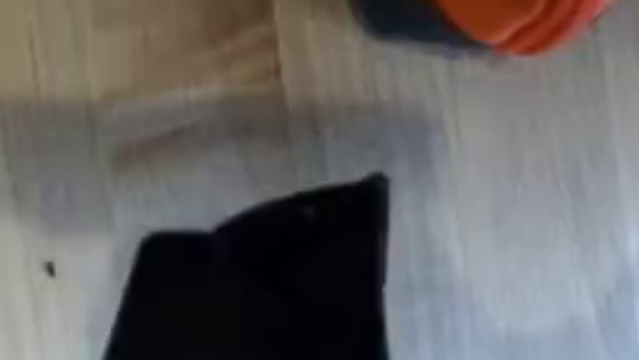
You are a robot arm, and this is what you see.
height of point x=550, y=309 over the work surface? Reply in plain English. It's 0 centimetres up.
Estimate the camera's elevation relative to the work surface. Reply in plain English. It's 25 centimetres up.
